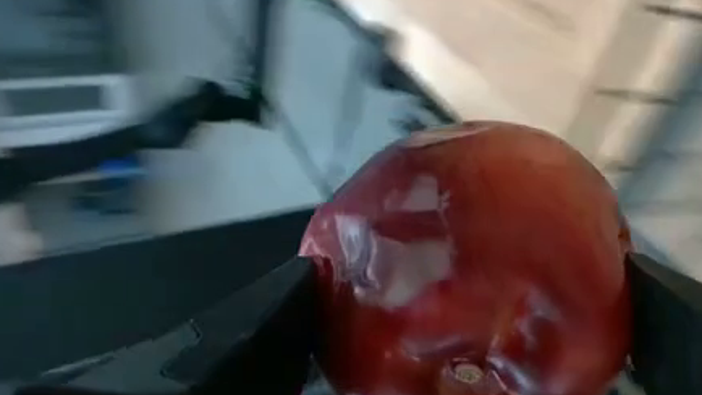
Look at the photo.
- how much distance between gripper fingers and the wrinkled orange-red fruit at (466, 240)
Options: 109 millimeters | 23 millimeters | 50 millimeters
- 23 millimeters
